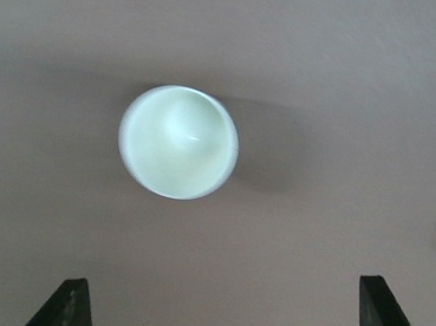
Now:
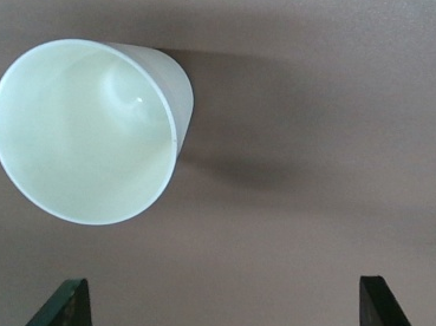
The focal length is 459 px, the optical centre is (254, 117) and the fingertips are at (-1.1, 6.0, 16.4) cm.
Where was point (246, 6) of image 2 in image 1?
[267, 69]
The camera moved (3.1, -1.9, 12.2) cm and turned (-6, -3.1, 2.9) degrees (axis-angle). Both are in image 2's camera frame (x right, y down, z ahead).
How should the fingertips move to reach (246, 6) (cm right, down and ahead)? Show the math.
Same point in image 1: (267, 69)
Lens distortion: small
With the camera's turn undone = (267, 69) rotated by (6, 3.1, -2.9) degrees = (289, 18)
Disparity in x = 289 - 246 = 43 px
Pixels from centre = 289 - 254 = 35 px
Depth = (focal length × move right - pixels from centre × move ahead) / disparity = (459 × 3.1 - 35 × 12.2) / 43 = (1422.9 - 427) / 43 = 995.9 / 43 = 23.2 cm
Right of the camera = (x - centre x) × depth / focal length = (246 - 254) × 23.2 / 459 = -0.4 cm
Down from the camera = (y - centre y) × depth / focal length = (6 - 117) × 23.2 / 459 = -5.6 cm
Offset = (right, down, depth) - fingertips = (-0.4, -5.6, 23.2) - (-1.1, 6.0, 16.4) = (0.7, -11.6, 6.8) cm
Between the fingers? no
